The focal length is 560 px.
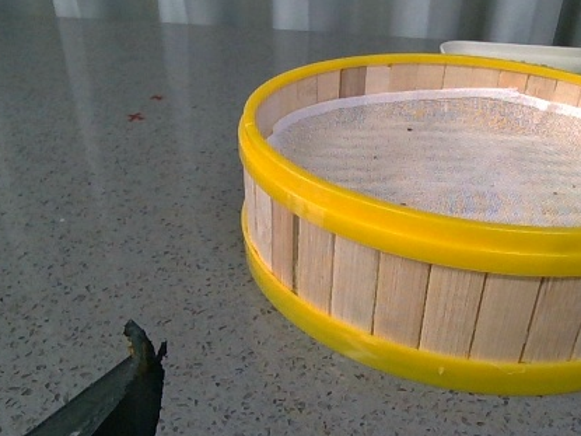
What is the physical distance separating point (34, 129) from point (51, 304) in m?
0.215

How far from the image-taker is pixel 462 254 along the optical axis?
0.167 meters

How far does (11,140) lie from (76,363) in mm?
238

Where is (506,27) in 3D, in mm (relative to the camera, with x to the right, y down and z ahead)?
(278, -246, 711)

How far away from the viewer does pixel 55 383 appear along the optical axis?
20.0 cm

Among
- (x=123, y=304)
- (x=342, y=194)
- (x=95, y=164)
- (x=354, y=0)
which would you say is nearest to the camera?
(x=342, y=194)

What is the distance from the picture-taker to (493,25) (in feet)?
2.377

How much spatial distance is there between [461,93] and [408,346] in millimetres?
216

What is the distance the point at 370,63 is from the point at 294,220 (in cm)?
17.6

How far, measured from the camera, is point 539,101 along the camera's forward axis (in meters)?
0.337

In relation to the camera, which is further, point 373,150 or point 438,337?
point 373,150

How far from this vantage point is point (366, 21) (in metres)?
0.749

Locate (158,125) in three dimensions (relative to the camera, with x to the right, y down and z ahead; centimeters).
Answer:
(-9.5, -6.7, 42.2)

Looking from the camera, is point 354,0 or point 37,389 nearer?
point 37,389

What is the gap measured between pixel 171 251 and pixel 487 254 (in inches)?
6.28

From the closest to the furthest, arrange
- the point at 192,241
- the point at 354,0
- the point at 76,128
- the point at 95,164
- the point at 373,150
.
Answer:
the point at 192,241 < the point at 373,150 < the point at 95,164 < the point at 76,128 < the point at 354,0

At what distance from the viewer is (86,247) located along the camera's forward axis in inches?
10.93

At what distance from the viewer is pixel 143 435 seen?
0.091 m

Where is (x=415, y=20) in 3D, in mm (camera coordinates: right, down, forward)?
(161, -254, 722)

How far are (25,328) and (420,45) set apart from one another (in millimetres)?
600

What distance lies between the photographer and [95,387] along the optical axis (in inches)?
3.40

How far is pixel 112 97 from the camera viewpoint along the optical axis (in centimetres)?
47.9

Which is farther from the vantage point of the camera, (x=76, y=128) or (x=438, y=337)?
(x=76, y=128)
